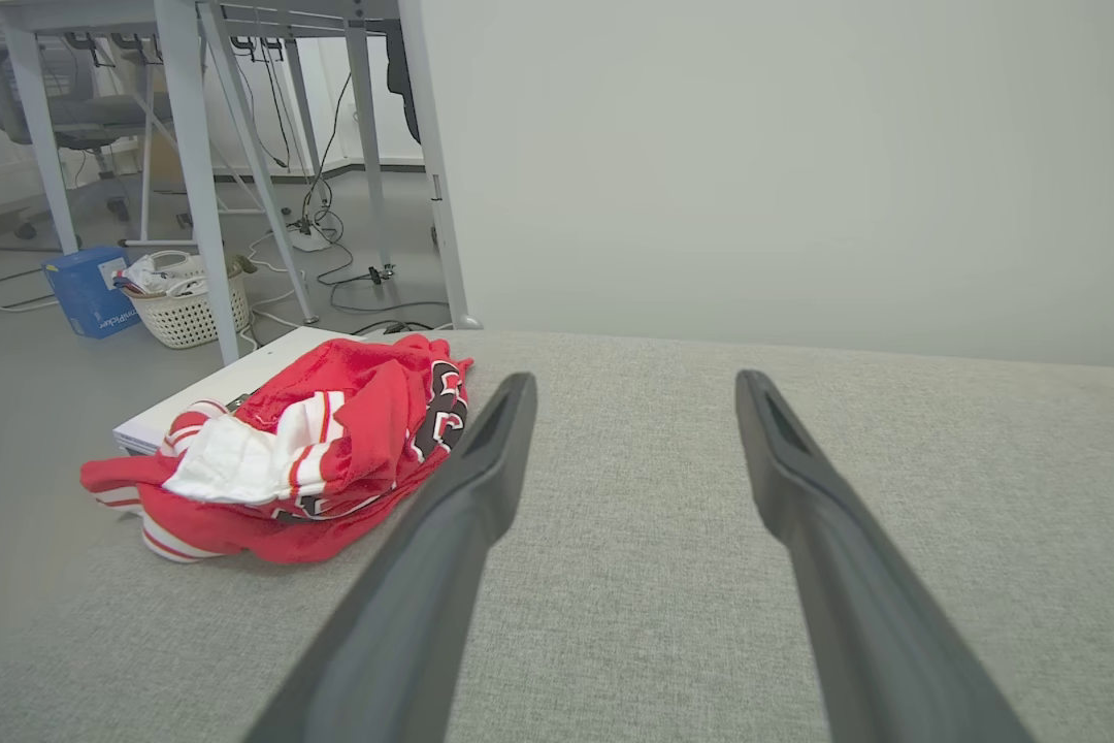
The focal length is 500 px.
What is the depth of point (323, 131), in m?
2.599
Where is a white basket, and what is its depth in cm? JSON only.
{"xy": [189, 309], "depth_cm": 114.2}
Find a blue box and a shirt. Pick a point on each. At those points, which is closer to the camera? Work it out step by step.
Blue box: at (86, 299), depth ≈ 117.8 cm
Shirt: at (297, 464), depth ≈ 22.5 cm
Depths: 22.5 < 117.8
Closer to the camera: shirt
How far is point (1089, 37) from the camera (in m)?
0.469
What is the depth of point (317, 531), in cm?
25.1
